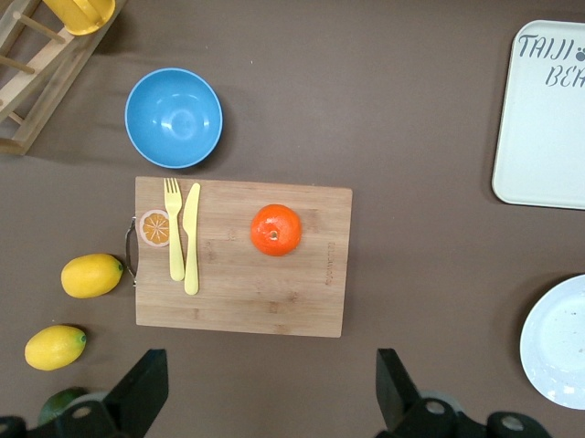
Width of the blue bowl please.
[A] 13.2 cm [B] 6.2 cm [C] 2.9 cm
A
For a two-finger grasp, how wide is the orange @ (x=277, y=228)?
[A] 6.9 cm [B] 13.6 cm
A
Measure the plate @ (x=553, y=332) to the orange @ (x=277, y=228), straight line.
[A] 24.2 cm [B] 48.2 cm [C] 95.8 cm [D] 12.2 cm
B
